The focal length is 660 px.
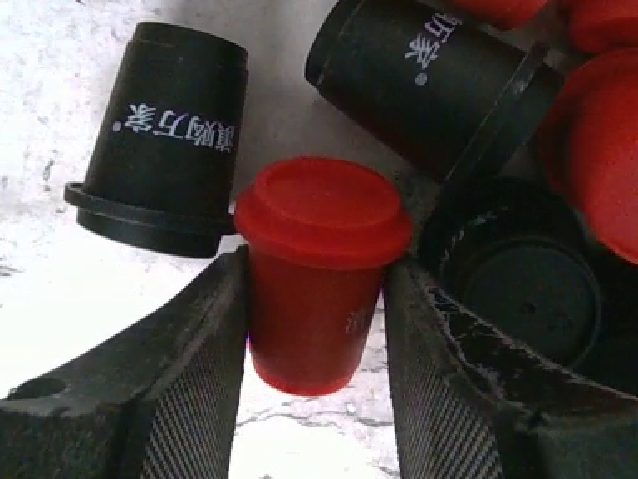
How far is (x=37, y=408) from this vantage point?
0.06m

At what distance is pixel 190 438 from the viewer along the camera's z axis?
8.6cm

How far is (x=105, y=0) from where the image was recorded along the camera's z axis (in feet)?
0.48

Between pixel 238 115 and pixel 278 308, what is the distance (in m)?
0.04

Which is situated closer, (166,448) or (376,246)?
(166,448)

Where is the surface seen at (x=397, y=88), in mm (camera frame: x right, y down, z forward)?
(14, -28, 118)

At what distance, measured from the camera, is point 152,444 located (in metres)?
0.07

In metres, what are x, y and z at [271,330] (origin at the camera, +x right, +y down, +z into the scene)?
(-0.010, 0.018, 0.134)

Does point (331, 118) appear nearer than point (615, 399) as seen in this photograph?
No

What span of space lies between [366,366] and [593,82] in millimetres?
85

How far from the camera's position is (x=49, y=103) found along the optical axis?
0.15 meters

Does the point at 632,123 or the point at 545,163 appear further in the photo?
the point at 545,163

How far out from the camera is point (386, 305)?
0.479ft

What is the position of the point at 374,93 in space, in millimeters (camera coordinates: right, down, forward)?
(10, -27, 121)

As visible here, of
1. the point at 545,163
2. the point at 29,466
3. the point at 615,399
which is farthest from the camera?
the point at 545,163

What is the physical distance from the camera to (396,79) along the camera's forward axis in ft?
0.39

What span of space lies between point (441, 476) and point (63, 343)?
11.8 centimetres

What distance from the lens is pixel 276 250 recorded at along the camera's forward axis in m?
0.12

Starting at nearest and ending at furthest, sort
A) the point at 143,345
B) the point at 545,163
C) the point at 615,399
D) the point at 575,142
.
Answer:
the point at 615,399, the point at 143,345, the point at 575,142, the point at 545,163

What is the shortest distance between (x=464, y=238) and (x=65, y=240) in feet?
0.32

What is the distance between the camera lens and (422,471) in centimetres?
9.6

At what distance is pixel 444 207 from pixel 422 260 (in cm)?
1.6

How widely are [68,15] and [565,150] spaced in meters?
0.11
